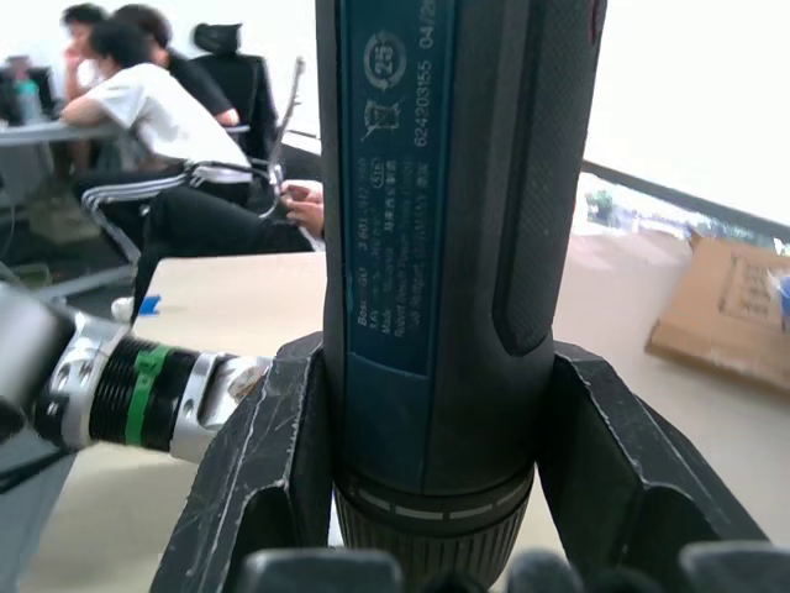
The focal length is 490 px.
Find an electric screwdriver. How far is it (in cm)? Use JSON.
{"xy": [457, 101], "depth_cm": 5.5}
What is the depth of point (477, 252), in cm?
6.0
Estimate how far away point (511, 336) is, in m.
0.065
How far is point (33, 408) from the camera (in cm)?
23.0
